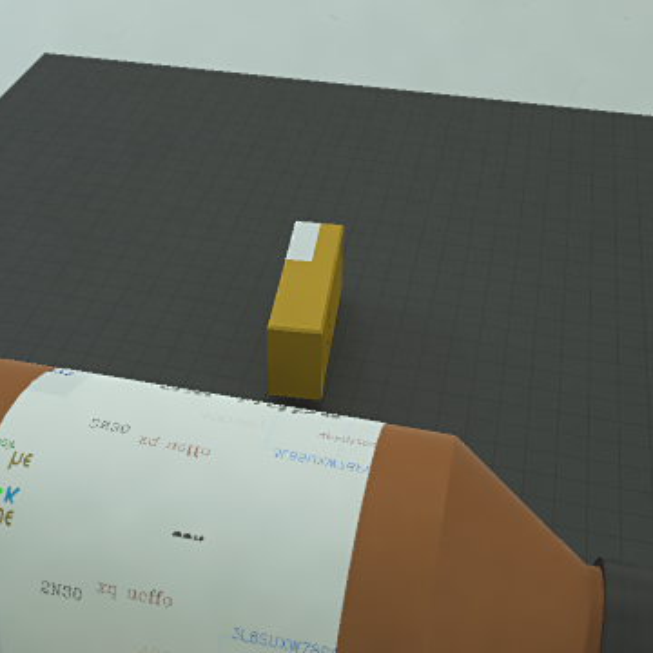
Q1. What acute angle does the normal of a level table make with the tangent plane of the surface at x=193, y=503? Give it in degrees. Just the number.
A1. 71

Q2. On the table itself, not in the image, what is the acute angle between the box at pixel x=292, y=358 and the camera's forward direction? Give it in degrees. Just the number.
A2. 6

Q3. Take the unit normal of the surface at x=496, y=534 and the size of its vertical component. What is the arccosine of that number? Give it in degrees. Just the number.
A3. 36

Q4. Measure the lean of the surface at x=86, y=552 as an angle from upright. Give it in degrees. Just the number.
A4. 49

